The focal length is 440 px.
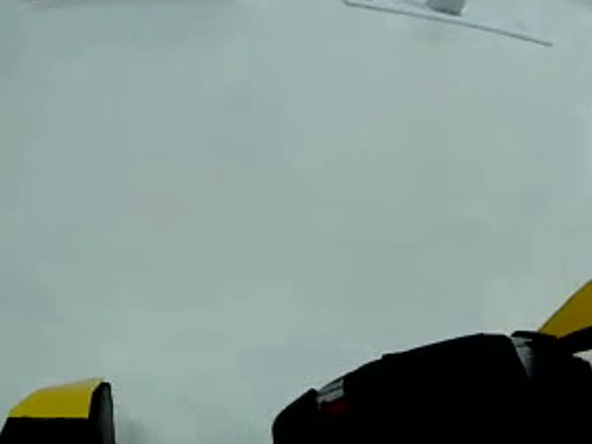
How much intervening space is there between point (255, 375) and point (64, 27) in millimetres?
322

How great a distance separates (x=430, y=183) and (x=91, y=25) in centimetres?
30.2

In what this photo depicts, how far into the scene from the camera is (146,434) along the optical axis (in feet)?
0.451

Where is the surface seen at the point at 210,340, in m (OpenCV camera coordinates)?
(-0.035, 0.046, 0.166)

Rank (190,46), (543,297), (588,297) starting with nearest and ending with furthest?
(588,297) < (543,297) < (190,46)

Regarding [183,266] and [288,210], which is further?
[288,210]

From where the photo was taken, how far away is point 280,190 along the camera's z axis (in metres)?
0.225

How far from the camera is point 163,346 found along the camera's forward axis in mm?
161

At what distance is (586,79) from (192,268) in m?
0.493

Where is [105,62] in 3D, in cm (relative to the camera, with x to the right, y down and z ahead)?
(-14.3, -10.8, 28.2)

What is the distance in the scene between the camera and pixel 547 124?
0.320 m

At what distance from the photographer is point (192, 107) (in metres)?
0.260

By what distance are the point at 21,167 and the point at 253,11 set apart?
0.849 ft

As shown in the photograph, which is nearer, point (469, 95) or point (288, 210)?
point (288, 210)

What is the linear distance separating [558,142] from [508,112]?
4.9 centimetres

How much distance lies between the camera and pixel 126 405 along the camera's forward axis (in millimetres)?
143

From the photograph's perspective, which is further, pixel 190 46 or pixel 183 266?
pixel 190 46

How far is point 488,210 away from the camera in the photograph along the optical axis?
0.236 meters

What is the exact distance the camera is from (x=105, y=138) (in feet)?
0.759

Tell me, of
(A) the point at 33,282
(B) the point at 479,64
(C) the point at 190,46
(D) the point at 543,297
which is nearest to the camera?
(A) the point at 33,282

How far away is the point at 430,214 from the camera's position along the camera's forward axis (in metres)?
0.228

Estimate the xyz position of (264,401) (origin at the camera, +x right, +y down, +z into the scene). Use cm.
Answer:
(-1.4, 6.6, 15.3)

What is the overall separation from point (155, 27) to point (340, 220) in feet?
0.779
